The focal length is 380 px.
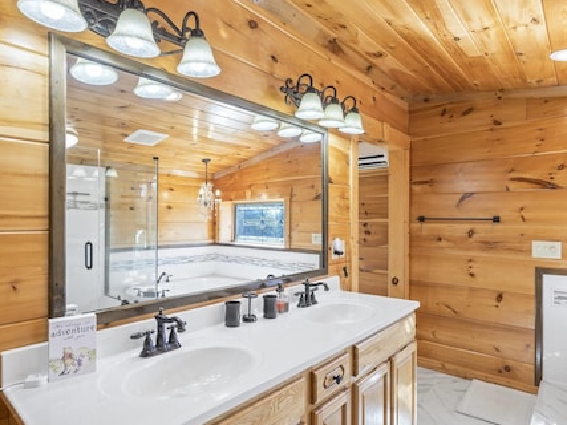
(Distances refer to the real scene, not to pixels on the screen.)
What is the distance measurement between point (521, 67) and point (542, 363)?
2143mm

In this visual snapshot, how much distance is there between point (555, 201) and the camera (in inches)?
115

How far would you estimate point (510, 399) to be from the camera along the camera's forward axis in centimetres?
291

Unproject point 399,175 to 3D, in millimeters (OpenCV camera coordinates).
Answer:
(1040, -337, 3507)

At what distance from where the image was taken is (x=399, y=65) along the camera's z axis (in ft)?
8.62

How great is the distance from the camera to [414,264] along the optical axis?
3.51 metres

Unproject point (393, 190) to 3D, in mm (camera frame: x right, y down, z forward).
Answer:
(1003, -207, 3550)

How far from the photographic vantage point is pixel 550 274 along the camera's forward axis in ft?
9.62

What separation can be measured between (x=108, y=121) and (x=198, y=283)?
0.77m

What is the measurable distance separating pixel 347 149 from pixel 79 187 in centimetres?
185

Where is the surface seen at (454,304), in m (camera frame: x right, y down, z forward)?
(1.43, 0.77, 3.31)

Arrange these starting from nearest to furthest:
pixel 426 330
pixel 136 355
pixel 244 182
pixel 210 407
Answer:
1. pixel 210 407
2. pixel 136 355
3. pixel 244 182
4. pixel 426 330

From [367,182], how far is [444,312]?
4.68ft

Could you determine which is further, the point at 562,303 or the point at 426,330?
the point at 426,330

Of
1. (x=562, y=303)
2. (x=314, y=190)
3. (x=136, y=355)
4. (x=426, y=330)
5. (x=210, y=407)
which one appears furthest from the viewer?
(x=426, y=330)

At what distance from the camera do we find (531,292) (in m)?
3.00

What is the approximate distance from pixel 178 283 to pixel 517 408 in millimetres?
2596

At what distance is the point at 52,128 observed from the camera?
3.77 feet

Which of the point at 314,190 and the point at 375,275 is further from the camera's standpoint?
the point at 375,275

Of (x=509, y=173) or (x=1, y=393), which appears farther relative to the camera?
(x=509, y=173)

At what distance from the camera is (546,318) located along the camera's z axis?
116 inches

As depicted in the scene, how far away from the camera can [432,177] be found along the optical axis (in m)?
3.42

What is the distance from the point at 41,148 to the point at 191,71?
2.03 ft
